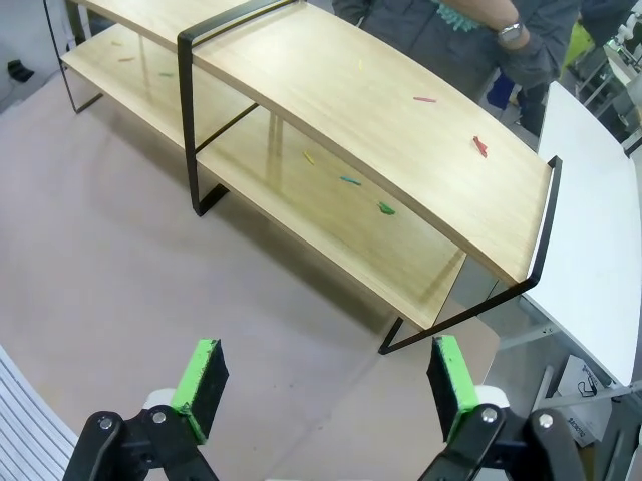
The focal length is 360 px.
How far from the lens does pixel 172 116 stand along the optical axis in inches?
19.61

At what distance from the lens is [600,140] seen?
1158mm

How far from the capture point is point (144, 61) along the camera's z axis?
539mm

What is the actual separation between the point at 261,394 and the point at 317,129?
40.2 cm

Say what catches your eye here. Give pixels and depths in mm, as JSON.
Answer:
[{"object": "shelves", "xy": [380, 110], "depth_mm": 338}]

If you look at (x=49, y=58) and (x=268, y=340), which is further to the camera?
(x=49, y=58)

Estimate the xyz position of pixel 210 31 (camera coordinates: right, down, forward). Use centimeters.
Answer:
(-11.5, -22.4, 31.6)

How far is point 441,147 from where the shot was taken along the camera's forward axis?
0.338 metres

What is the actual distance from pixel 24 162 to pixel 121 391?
0.523 meters

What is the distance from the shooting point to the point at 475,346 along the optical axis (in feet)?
2.077

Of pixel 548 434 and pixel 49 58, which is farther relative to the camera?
pixel 49 58

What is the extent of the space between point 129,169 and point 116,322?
0.294m

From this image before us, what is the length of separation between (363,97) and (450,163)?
4.29 inches

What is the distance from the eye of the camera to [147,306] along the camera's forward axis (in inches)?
20.91

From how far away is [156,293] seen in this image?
21.40 inches

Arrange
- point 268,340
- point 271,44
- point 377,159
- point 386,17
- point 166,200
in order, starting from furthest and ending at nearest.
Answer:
point 386,17
point 166,200
point 268,340
point 271,44
point 377,159

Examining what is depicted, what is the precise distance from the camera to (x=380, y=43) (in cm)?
39.5

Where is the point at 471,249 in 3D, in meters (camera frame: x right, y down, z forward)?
(0.132, 0.001, 0.299)
